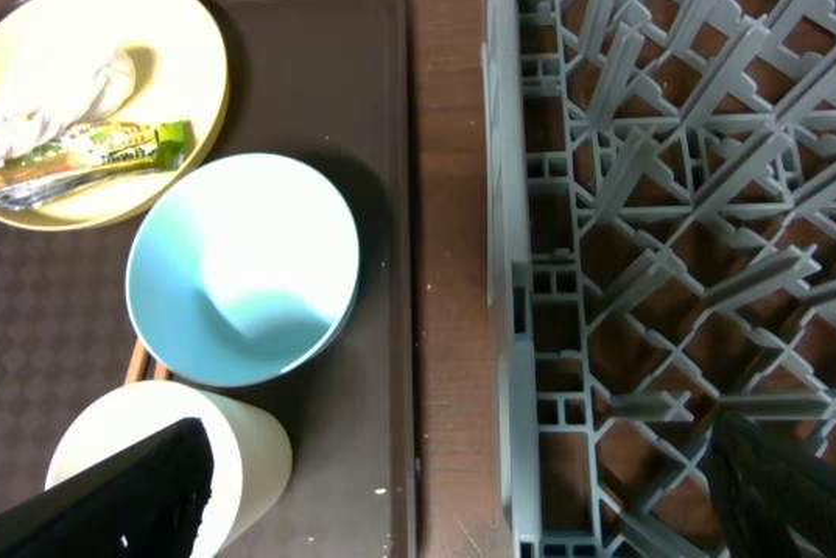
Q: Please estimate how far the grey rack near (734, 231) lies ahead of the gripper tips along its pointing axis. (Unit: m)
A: Still 0.185 m.
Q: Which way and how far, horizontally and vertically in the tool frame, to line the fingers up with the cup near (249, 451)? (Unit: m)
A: Move the gripper 0.081 m left and 0.078 m down.
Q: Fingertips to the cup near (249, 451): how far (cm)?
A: About 14.0 cm.
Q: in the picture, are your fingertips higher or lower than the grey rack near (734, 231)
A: In the picture, the fingertips appear lower than the grey rack near (734, 231).
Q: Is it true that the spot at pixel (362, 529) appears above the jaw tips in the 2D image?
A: No.
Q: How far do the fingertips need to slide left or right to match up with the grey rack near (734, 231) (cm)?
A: 15.2 cm right, more or less.
